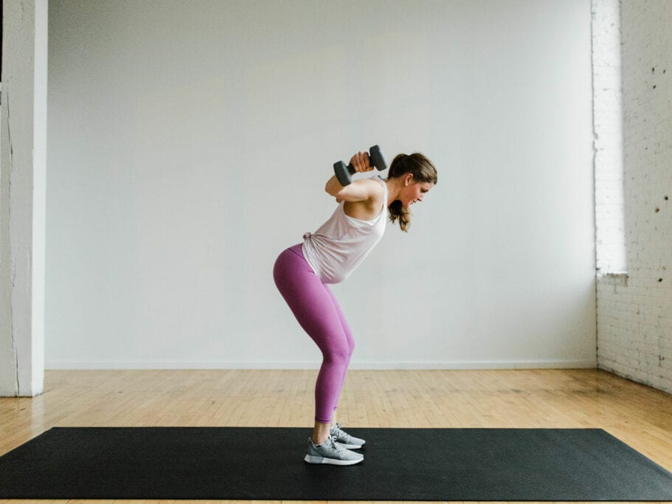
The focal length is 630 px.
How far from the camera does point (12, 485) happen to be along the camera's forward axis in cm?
226

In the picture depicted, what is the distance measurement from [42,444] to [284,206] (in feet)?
9.11

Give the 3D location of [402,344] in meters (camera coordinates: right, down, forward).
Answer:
(0.54, 0.75, 5.09)

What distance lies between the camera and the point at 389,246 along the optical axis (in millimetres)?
5153

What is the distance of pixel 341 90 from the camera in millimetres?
5195

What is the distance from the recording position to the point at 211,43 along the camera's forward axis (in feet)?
17.1

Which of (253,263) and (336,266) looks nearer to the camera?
(336,266)

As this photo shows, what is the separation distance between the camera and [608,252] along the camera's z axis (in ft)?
16.7

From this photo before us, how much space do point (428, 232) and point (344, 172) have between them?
3.01 m

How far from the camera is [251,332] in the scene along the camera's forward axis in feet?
16.7

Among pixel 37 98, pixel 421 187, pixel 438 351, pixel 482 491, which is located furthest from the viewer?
pixel 438 351

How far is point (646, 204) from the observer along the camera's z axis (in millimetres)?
4431

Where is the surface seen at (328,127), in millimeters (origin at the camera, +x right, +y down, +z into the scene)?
(-60, -1027, 5186)

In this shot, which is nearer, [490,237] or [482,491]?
[482,491]

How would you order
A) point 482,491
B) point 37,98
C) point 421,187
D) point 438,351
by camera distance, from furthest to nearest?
point 438,351
point 37,98
point 421,187
point 482,491

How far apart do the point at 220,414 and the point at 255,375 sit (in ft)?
4.17

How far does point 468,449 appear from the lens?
108 inches

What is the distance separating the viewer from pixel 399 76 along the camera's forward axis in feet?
17.0

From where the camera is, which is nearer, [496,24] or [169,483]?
[169,483]

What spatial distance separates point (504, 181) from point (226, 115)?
92.7 inches

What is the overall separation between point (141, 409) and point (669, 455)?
2.71m

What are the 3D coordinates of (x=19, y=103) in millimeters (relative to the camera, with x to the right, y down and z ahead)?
(-1975, -926, 3969)

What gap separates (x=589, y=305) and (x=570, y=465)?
2.85 meters
